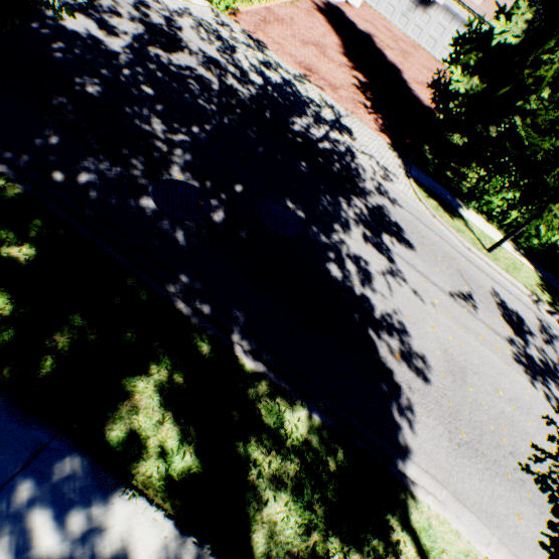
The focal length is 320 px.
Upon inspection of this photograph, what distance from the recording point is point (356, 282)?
7.13 meters

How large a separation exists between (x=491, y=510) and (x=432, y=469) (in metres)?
1.18

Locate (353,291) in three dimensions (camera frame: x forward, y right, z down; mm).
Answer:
(6890, 1576, 274)

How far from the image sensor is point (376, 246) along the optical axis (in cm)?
842

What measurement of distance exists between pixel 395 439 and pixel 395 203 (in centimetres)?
762

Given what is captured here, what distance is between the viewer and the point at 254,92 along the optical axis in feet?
35.1

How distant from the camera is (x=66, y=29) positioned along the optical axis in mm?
7946

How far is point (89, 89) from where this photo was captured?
6.98 metres

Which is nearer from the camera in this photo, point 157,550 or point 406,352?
point 157,550

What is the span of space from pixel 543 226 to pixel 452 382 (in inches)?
265

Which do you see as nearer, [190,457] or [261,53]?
[190,457]

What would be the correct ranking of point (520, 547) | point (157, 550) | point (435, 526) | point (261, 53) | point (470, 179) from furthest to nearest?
point (470, 179) → point (261, 53) → point (520, 547) → point (435, 526) → point (157, 550)

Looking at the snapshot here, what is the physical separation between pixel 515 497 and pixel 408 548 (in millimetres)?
2848

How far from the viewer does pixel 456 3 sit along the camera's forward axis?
1007 inches

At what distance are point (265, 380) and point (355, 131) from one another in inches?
442

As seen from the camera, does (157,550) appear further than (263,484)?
No

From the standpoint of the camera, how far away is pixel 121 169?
6005 mm

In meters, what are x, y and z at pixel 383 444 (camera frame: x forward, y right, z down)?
(4.96, 1.64, 2.62)

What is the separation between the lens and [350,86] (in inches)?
609

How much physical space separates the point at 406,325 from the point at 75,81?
870 centimetres

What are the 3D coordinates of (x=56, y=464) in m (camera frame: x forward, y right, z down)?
(3.07, -2.17, 1.81)

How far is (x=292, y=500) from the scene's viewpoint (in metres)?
3.77

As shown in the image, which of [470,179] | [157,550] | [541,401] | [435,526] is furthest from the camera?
[470,179]
